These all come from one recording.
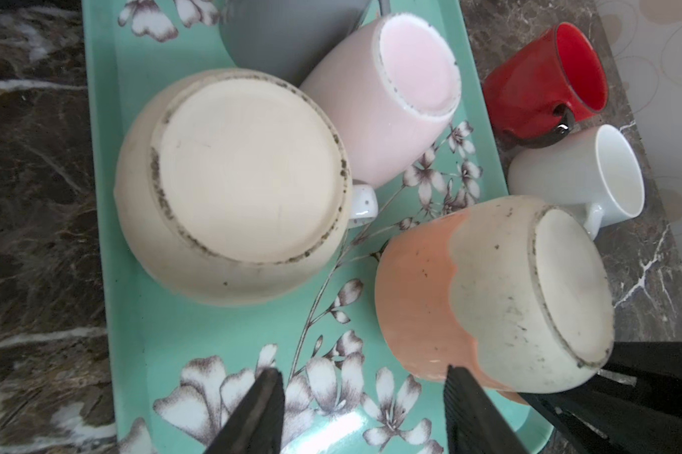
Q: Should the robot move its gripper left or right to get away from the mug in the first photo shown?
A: left
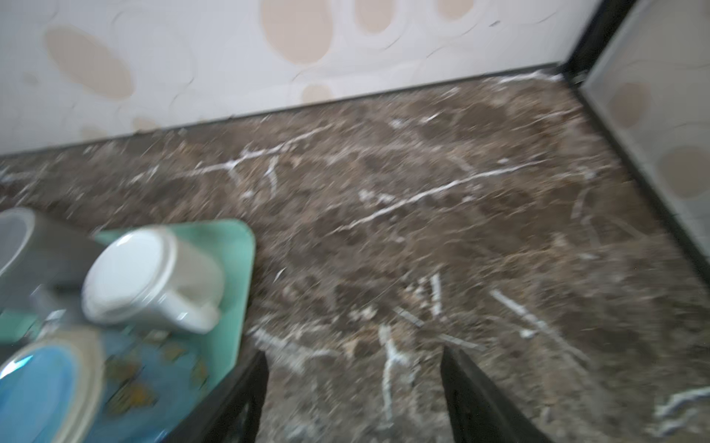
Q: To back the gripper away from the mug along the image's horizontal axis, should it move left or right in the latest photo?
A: right
